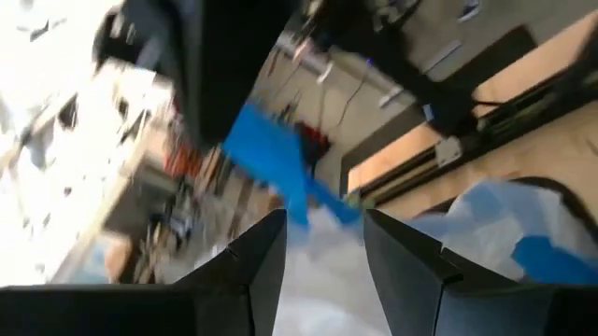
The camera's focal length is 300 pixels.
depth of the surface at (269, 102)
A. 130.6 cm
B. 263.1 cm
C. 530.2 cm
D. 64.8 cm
C.

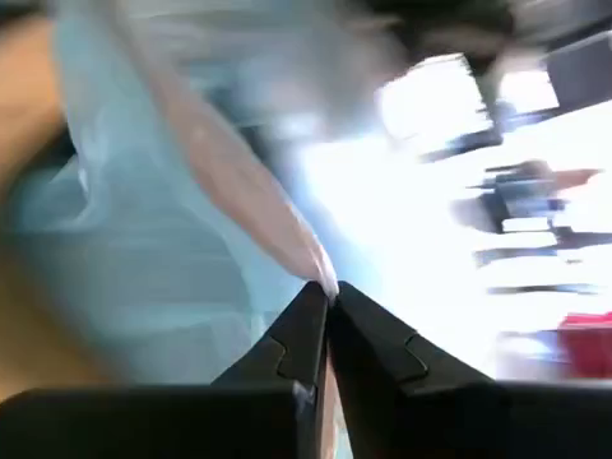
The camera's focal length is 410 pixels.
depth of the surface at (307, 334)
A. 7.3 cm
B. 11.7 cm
A.

